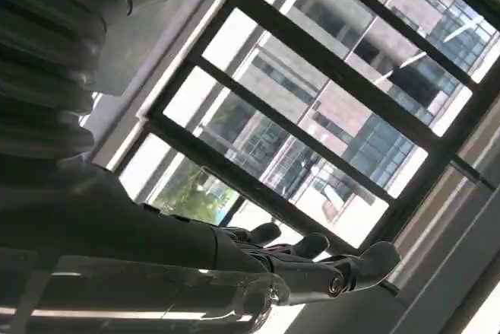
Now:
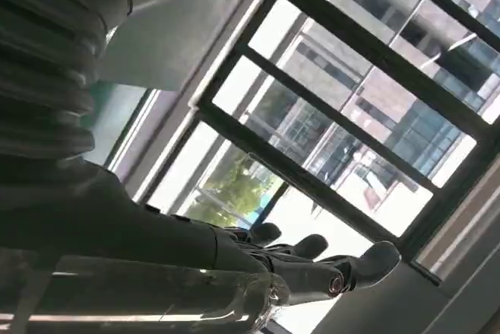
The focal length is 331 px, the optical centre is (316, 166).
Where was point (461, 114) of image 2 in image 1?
[413, 128]
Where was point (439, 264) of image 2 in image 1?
[396, 273]
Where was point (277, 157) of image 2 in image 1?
[233, 171]
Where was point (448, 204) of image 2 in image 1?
[403, 214]
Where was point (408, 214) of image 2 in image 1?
[365, 226]
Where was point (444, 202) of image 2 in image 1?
[400, 213]
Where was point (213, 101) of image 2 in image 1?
[164, 112]
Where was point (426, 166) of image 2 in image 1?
[382, 178]
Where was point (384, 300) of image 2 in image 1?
[344, 313]
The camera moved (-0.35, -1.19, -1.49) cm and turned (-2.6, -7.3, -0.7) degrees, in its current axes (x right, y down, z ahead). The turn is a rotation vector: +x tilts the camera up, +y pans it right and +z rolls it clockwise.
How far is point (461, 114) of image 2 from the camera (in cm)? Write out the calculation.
In image 1: (413, 128)
Lens distortion: small
Corrected for the turn = (413, 128) rotated by (2.6, 7.3, 0.7) degrees = (462, 112)
Disparity in y = 112 - 114 = -2 px, too small to triangulate
Depth ≈ 250.9 cm
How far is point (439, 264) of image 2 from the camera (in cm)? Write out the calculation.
In image 1: (396, 273)
Lens distortion: small
Corrected for the turn = (396, 273) rotated by (2.6, 7.3, 0.7) degrees = (440, 262)
Disparity in y = 262 - 264 = -2 px, too small to triangulate
Depth ≈ 266.1 cm
